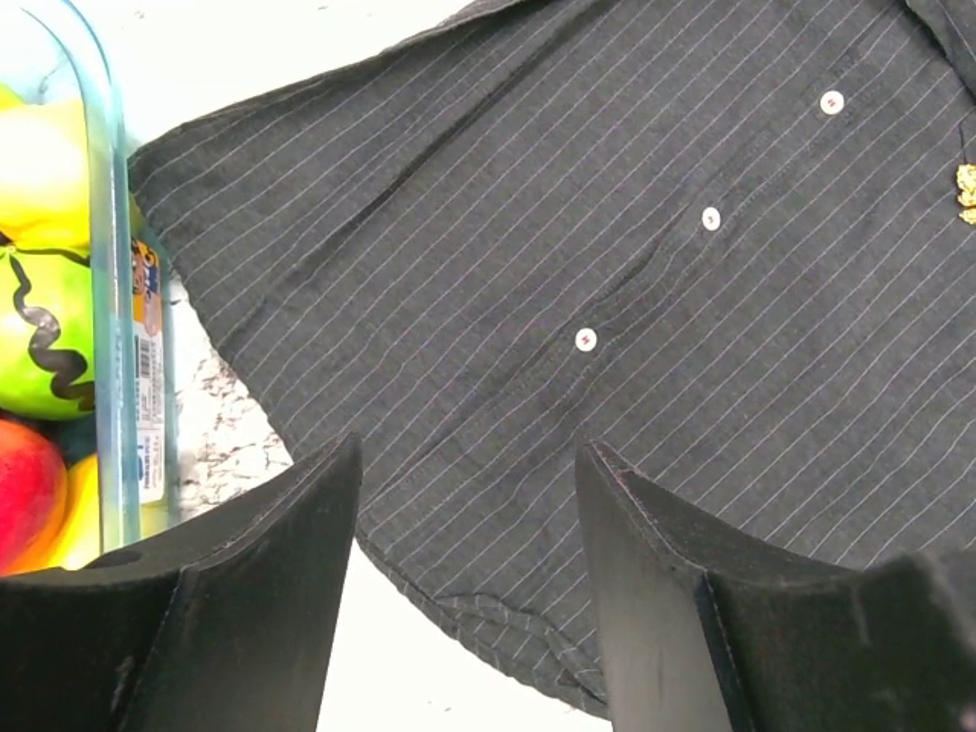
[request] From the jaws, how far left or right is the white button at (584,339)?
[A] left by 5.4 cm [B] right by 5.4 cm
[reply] B
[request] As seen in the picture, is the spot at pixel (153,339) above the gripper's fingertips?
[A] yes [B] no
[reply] A
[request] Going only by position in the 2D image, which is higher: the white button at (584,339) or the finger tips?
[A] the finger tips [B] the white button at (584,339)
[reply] B
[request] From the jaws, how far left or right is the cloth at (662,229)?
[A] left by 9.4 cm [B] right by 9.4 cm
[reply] B
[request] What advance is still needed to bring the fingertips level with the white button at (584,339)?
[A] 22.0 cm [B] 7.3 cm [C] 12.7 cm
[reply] C
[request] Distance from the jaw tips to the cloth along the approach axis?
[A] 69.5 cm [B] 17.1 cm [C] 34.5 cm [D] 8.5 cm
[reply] B
